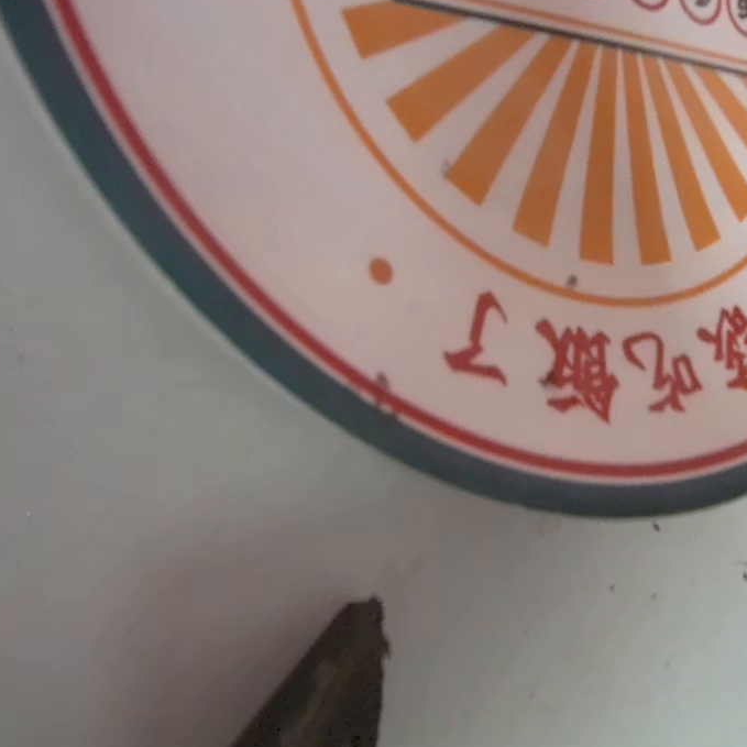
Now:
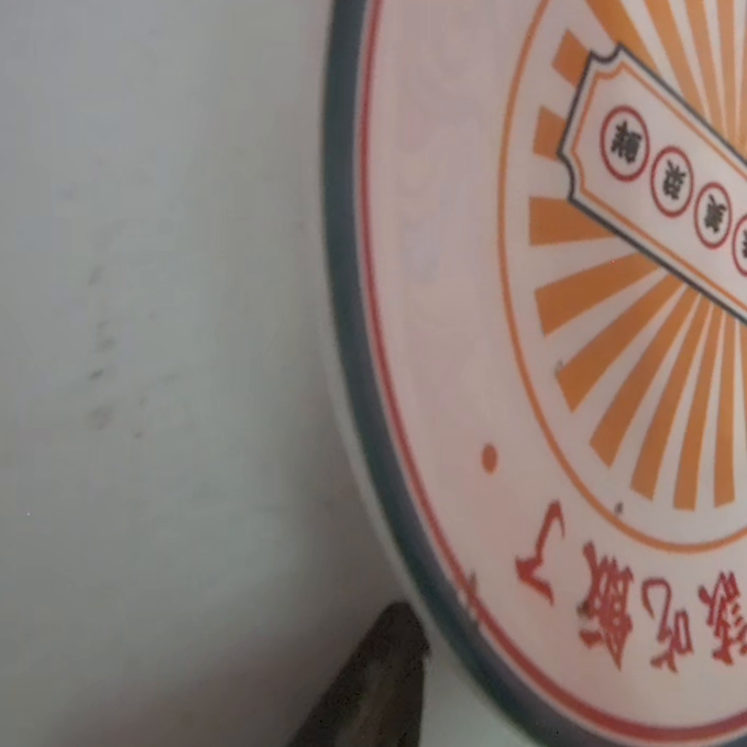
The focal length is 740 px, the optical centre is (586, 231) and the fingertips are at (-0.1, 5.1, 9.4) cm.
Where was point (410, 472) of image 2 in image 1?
[263, 305]
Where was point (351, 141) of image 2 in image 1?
[48, 7]
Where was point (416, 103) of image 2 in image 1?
out of view
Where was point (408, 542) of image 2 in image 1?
[281, 367]
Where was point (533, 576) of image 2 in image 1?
[473, 363]
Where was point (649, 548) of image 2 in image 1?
[623, 308]
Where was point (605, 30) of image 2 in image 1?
out of view
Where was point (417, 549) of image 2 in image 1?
[294, 369]
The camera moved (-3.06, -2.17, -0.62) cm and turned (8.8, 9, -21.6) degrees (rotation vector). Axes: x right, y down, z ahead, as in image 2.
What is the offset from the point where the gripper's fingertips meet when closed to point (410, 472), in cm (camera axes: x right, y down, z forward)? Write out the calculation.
In image 1: (263, 305)
Lens distortion: small
Without the rotation = (263, 305) rotated by (-8.8, -9, 21.6) degrees = (82, 269)
Shift in x = 82 - 410 = -328 px
Pixels from centre = 82 - 586 = -504 px
Depth = (focal length * move right - pixels from centre * move ahead) / shift = (740 * (-3.06) - (-504) * (-0.62)) / (-328) = (-2264.4 - 312.48) / (-328) = -2576.88 / (-328) = 7.9 cm
Right of the camera ≈ -1.9 cm
Down from the camera ≈ 2.4 cm
From the fingertips = (right, down, depth) - fingertips = (-1.9, 2.4, 7.9) - (-0.1, 5.1, 9.4) = (-1.8, -2.7, -1.5) cm
Between the fingers? no
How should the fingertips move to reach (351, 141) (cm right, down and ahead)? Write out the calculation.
In image 1: (48, 7)
Lens distortion: small
Without the rotation = (48, 7) rotated by (-8.8, -9, 21.6) degrees = (3, -109)
Shift in x = 3 - 351 = -348 px
Pixels from centre = 3 - 586 = -583 px
Depth = (focal length * move right - pixels from centre * move ahead) / shift = (740 * (-3.06) - (-583) * (-0.62)) / (-348) = (-2264.4 - 361.46) / (-348) = -2625.86 / (-348) = 7.5 cm
Right of the camera = (x - centre x) * depth / focal length = (351 - 586) * 7.5 / 740 = -2.4 cm
Down from the camera = (y - centre y) * depth / focal length = (141 - 231) * 7.5 / 740 = -0.9 cm
From the fingertips = (right, down, depth) - fingertips = (-2.4, -0.9, 7.5) - (-0.1, 5.1, 9.4) = (-2.3, -6.0, -1.9) cm
Between the fingers? no
